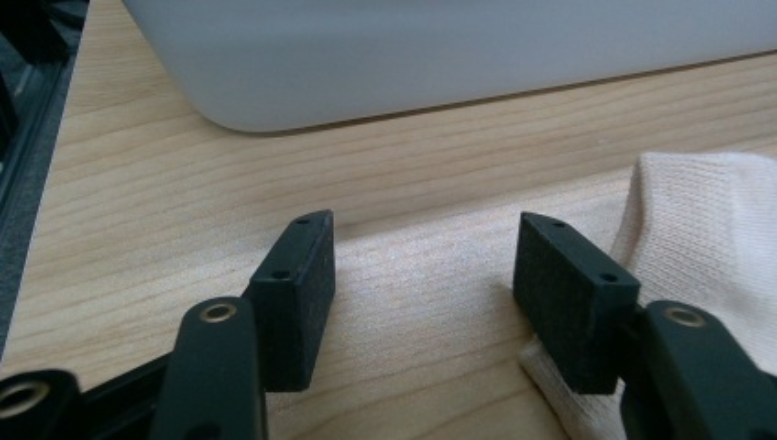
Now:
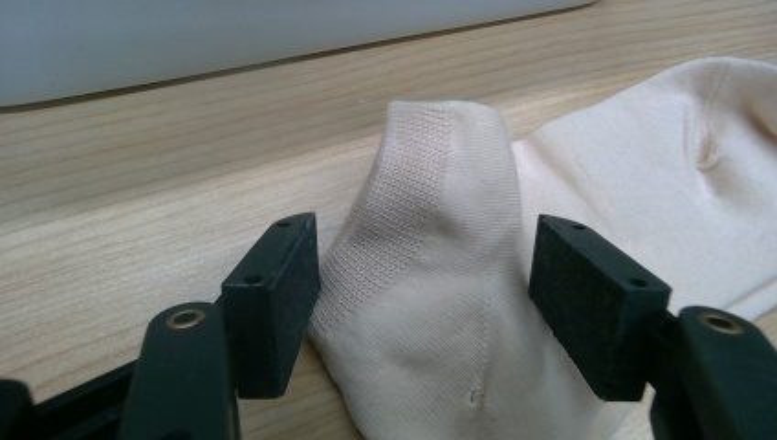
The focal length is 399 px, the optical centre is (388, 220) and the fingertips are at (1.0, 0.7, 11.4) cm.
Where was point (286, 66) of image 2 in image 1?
[517, 101]
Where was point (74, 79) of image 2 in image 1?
[334, 108]
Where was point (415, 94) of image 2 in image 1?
[658, 136]
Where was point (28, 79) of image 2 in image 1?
[300, 108]
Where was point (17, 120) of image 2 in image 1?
[277, 144]
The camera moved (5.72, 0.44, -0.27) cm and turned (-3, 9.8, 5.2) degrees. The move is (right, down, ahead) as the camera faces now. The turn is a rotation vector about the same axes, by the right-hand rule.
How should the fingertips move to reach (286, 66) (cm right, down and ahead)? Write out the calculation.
Match in image 1: (517, 101)
Lens distortion: small
Corrected for the turn = (517, 101) rotated by (3, -9.8, -5.2) degrees = (435, 75)
Parallax in x = 435 - 286 = 149 px
Pixels from centre = 435 - 388 = 47 px
Depth = (focal length * move right - pixels from centre * move ahead) / parallax = (399 * 5.72 - 47 * (-0.27)) / 149 = (2282.28 - (-12.69)) / 149 = 2294.97 / 149 = 15.4 cm
Right of the camera = (x - centre x) * depth / focal length = (286 - 388) * 15.4 / 399 = -3.9 cm
Down from the camera = (y - centre y) * depth / focal length = (66 - 220) * 15.4 / 399 = -5.9 cm
From the fingertips = (right, down, depth) - fingertips = (-3.9, -5.9, 15.4) - (1.0, 0.7, 11.4) = (-4.9, -6.6, 4.0) cm
Between the fingers? no
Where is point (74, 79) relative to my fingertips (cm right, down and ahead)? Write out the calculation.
Match in image 1: (334, 108)
Lens distortion: small
Corrected for the turn = (334, 108) rotated by (3, -9.8, -5.2) degrees = (249, 89)
Parallax in x = 249 - 74 = 175 px
Pixels from centre = 249 - 388 = -139 px
Depth = (focal length * move right - pixels from centre * move ahead) / parallax = (399 * 5.72 - (-139) * (-0.27)) / 175 = (2282.28 - 37.53) / 175 = 2244.75 / 175 = 12.8 cm
Right of the camera = (x - centre x) * depth / focal length = (74 - 388) * 12.8 / 399 = -10.1 cm
Down from the camera = (y - centre y) * depth / focal length = (79 - 220) * 12.8 / 399 = -4.5 cm
From the fingertips = (right, down, depth) - fingertips = (-10.1, -4.5, 12.8) - (1.0, 0.7, 11.4) = (-11.1, -5.2, 1.4) cm
Between the fingers? no
